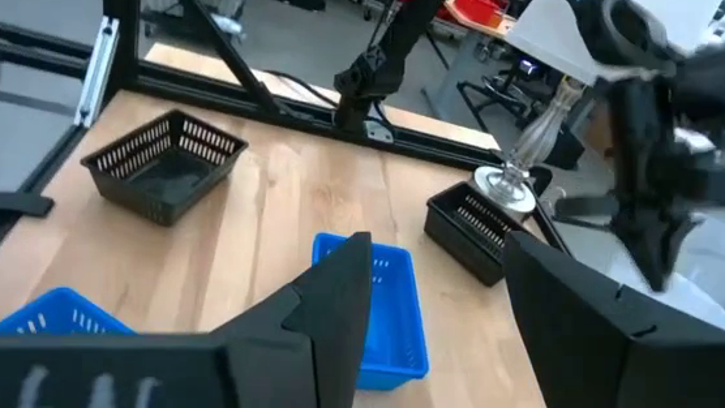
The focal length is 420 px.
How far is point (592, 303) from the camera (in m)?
0.07
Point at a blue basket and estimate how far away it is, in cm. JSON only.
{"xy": [390, 327], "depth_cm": 46.3}
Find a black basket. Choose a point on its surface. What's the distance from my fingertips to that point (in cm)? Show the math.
Where the fingertips would meet: at (438, 247), depth ≈ 10.9 cm
Black basket: at (162, 166), depth ≈ 54.1 cm
Ahead = object depth - fingertip depth = 54.1 - 10.9 = 43.2 cm
Right of the fingertips ≈ -31.4 cm
Down from the fingertips ≈ -3.0 cm
Distance = √(ahead² + right² + down²) = √(43.2² + (-31.4)² + (-3.0)²) = 53.5 cm
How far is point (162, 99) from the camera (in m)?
0.65
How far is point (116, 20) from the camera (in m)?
0.57
